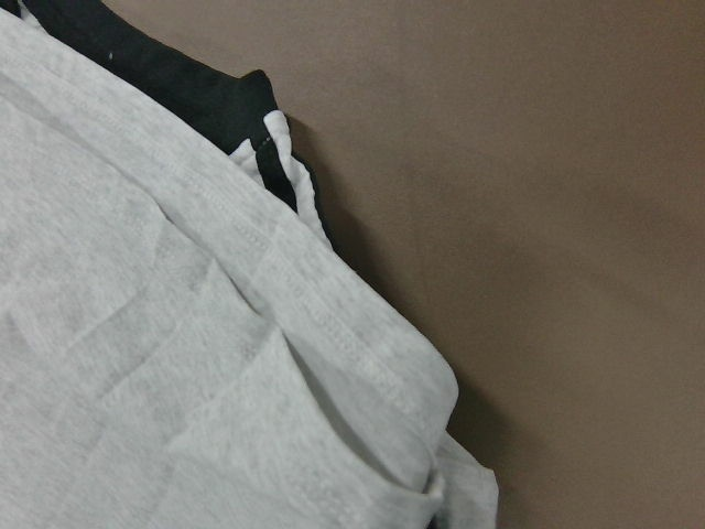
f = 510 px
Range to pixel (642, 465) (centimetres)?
19.3 centimetres.
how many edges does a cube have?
a cube has 12 edges.
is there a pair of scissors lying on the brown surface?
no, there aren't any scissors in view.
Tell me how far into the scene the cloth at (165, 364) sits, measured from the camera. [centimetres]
22.1 centimetres.
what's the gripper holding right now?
no gripper is visible in the photo, so nothing can be seen being held.
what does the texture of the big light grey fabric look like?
heathered, with faint speckled streaks
